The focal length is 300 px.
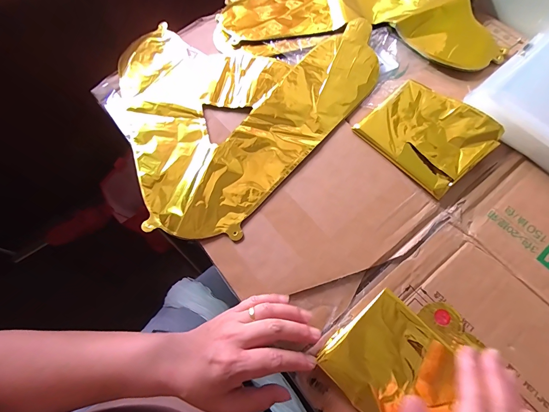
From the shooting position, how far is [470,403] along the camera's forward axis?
0.757 feet

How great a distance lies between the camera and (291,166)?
1.278 feet

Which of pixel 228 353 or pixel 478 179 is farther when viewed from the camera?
pixel 478 179

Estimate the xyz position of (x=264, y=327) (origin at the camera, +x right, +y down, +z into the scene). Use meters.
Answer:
(-0.009, 0.108, 0.271)

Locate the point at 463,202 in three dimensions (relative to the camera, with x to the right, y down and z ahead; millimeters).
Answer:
(226, -5, 364)

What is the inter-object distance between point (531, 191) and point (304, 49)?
36.4cm

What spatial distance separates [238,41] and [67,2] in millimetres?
410

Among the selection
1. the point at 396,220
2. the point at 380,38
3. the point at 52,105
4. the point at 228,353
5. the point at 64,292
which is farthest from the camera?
the point at 64,292

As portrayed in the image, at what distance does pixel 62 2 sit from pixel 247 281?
0.683m

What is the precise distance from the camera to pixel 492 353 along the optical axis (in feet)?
0.880

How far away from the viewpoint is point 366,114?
418 mm

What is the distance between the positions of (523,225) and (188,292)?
520mm

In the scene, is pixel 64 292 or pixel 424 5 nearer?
pixel 424 5

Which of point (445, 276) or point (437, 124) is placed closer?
point (445, 276)

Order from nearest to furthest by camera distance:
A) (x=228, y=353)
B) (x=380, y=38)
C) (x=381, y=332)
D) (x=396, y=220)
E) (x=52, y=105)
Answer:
(x=228, y=353) < (x=381, y=332) < (x=396, y=220) < (x=380, y=38) < (x=52, y=105)

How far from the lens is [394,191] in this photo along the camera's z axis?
370 millimetres

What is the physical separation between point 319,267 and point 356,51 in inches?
12.82

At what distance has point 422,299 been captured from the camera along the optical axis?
32.3 cm

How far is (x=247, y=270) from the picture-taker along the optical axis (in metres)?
0.342

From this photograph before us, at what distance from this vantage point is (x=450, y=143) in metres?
0.382

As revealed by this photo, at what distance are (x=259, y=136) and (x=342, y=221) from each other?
15.7cm

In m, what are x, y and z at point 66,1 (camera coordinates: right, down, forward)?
(-0.420, -0.414, 0.613)

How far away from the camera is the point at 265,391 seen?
0.276 meters
